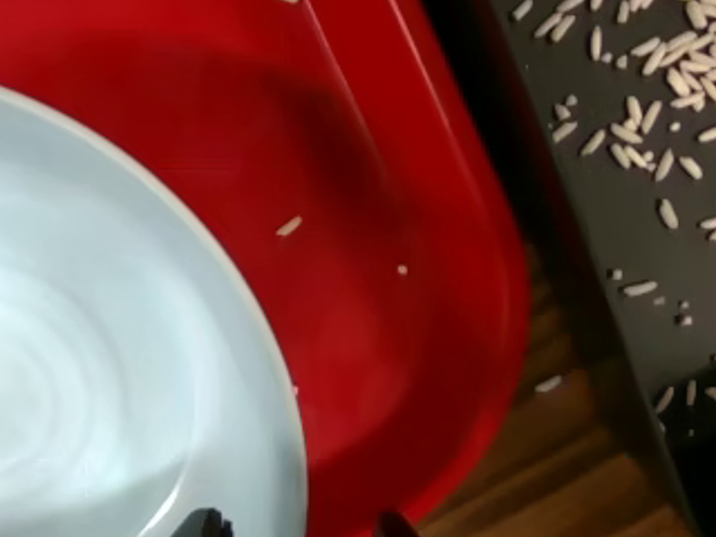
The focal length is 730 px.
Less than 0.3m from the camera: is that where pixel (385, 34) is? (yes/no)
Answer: yes
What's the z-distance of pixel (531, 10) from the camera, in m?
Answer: about 0.148m
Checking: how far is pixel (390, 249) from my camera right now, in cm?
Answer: about 15.1cm
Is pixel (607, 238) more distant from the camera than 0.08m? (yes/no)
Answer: yes
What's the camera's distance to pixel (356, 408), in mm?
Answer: about 154mm
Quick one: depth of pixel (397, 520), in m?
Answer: about 0.088m
